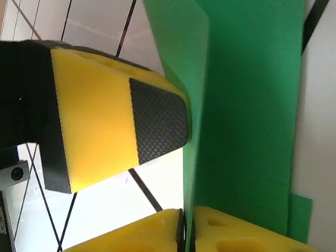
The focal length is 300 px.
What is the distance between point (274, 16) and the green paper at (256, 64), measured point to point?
1.5 cm
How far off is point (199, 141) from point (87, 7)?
14.6 cm
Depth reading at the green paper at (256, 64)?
8.9 cm
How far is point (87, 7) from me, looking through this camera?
20.3 cm
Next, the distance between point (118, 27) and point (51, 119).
7.1 cm
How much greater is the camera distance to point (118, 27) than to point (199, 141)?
5.8 cm
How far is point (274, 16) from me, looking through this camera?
8.4 cm
